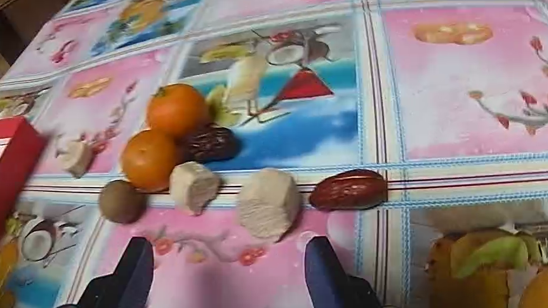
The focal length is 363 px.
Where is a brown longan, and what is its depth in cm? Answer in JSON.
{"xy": [121, 201], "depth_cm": 18.0}
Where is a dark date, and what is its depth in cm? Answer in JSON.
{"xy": [208, 145], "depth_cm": 18.6}
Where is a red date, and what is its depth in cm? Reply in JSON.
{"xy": [349, 189], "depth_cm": 13.8}
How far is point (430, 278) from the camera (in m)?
0.114
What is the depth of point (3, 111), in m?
0.361
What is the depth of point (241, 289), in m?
0.141
